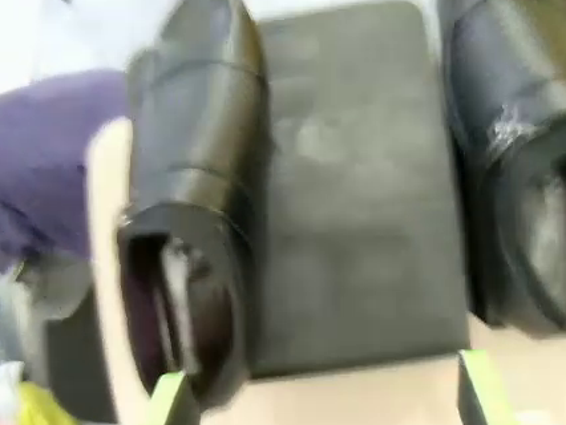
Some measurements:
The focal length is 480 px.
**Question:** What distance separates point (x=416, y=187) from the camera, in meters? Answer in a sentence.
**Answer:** The estimated depth of point (x=416, y=187) from the camera is 0.306 m.

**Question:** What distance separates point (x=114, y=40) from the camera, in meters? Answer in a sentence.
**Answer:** The estimated depth of point (x=114, y=40) from the camera is 1.617 m.

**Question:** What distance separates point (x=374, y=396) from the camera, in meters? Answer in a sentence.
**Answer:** The estimated depth of point (x=374, y=396) from the camera is 0.371 m.

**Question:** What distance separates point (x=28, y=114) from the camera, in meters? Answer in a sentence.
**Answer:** The estimated depth of point (x=28, y=114) from the camera is 0.690 m.

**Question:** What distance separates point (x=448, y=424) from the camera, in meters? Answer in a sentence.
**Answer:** The estimated depth of point (x=448, y=424) from the camera is 0.355 m.

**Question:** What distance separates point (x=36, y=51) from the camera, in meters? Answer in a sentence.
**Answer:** The estimated depth of point (x=36, y=51) from the camera is 1.704 m.

